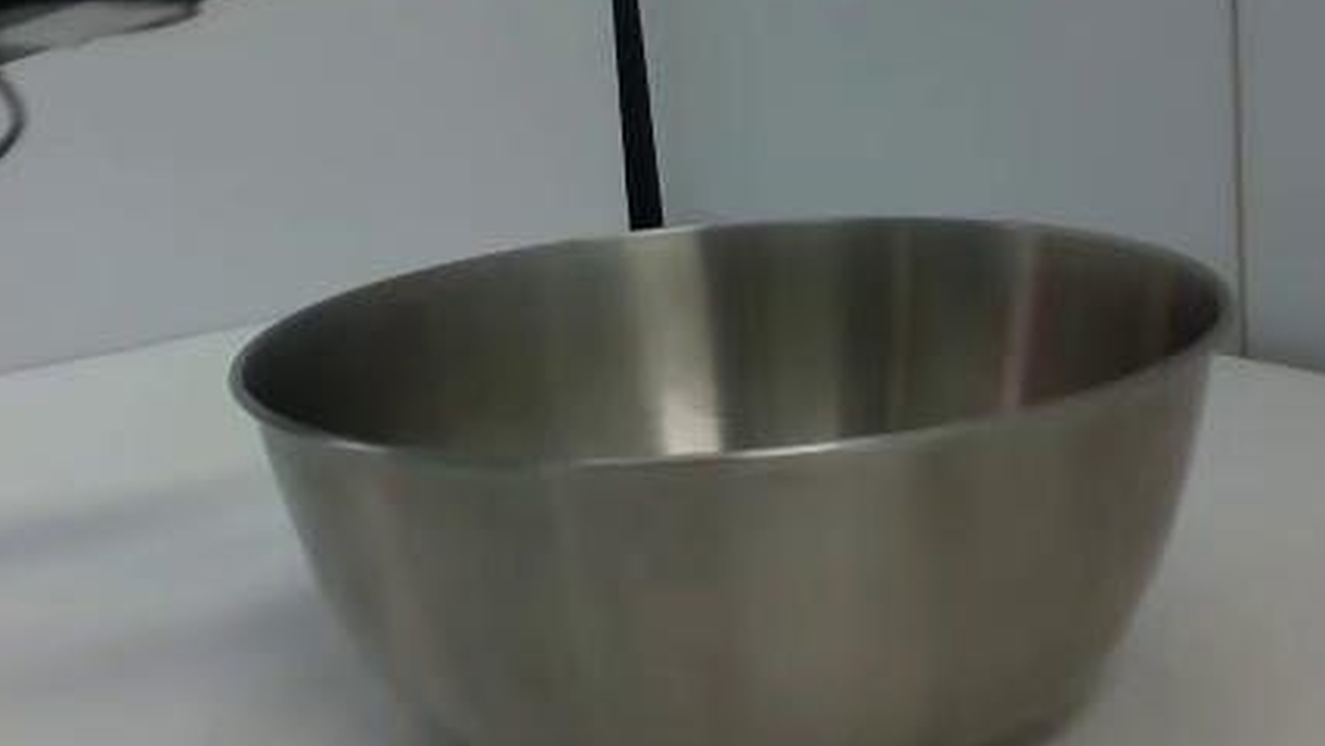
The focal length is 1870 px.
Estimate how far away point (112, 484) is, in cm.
67.1
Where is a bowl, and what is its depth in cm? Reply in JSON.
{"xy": [732, 524], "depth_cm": 33.3}
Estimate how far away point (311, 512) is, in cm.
38.6
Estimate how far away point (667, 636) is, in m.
0.347
